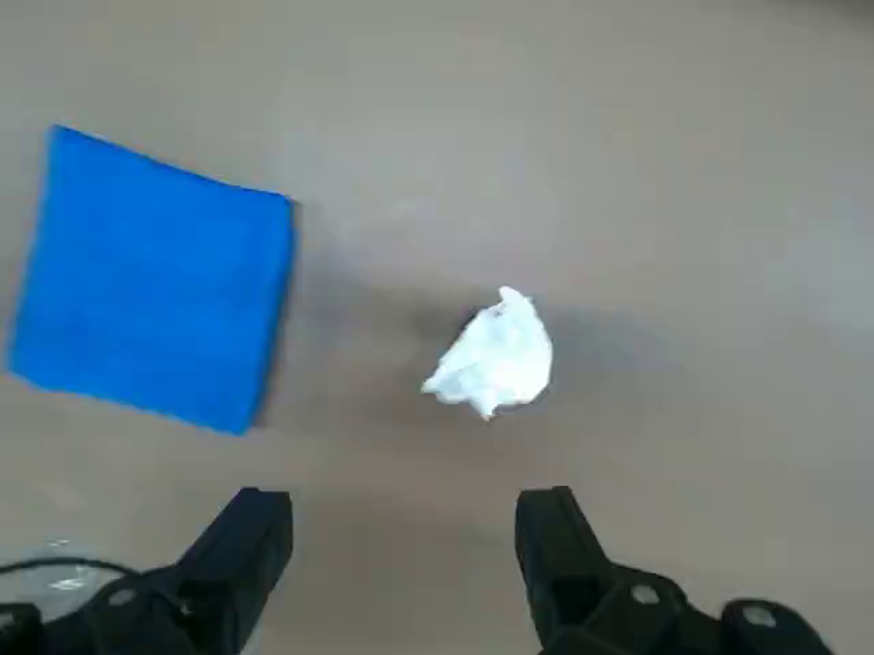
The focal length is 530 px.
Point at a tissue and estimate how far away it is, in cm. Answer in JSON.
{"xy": [495, 359], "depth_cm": 39.6}
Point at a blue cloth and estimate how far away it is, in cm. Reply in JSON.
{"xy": [150, 279], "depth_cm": 37.8}
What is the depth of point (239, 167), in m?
0.399
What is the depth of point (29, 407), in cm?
42.6
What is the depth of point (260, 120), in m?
0.395
